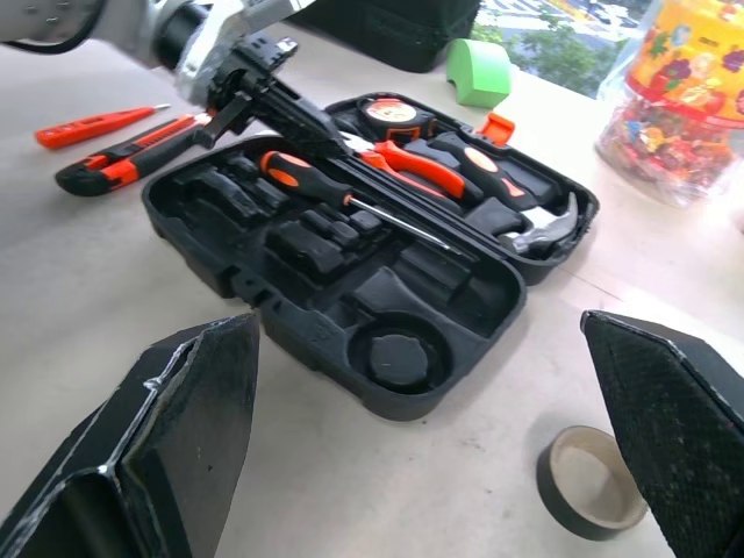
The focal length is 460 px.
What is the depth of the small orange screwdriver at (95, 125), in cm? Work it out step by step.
Physical span ≈ 12.0 cm
Edge pixels: (38, 142), (168, 105)
Span in pixels = √((168 − 38)² + (142 − 105)²) = 135 px
Depth = focal length × physical span ÷ span in pixels = 460 × 12.0 ÷ 135 = 40.9 cm
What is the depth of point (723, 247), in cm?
40.8
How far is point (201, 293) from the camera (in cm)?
29.3
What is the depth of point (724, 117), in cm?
42.5
